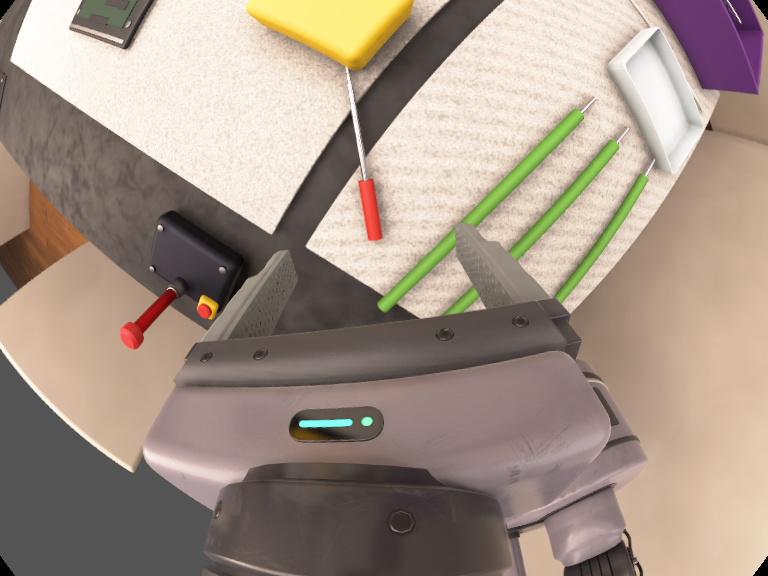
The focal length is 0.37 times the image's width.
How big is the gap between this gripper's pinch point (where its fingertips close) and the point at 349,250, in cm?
13.2

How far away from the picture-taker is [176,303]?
35.5cm

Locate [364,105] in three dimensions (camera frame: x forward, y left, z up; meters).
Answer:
(0.240, 0.019, 0.182)

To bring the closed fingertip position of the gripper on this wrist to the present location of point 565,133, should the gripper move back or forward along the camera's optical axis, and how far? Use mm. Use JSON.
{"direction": "forward", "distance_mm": 41}

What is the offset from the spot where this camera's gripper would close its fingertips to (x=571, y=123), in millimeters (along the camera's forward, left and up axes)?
(35, -208, 153)

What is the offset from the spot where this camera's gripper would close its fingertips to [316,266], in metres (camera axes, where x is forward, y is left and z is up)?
(0.145, 0.073, 0.002)

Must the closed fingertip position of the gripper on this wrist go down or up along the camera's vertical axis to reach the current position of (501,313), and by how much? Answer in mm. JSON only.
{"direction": "down", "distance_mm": 30}

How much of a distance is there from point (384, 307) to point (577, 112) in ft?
1.053

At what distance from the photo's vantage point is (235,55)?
19.4 centimetres

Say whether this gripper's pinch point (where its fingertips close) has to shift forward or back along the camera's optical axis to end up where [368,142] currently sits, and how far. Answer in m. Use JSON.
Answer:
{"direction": "forward", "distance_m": 0.076}

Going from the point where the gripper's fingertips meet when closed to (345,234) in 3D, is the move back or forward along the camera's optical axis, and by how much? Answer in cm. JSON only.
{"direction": "forward", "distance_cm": 11.8}

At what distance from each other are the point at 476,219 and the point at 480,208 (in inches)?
0.49

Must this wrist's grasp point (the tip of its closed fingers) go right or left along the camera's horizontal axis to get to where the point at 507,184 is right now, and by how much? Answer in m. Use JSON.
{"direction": "right", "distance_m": 0.135}

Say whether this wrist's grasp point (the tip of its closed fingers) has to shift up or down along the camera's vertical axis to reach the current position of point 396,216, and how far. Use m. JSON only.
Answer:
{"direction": "up", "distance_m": 0.052}

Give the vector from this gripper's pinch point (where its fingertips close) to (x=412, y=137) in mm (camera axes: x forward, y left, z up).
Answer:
(67, -36, 125)

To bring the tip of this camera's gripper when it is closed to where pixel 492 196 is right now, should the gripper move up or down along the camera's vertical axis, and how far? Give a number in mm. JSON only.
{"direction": "up", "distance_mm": 71}

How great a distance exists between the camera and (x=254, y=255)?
320mm

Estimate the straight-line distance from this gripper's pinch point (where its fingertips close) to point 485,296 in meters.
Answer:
0.083

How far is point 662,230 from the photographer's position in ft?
2.875
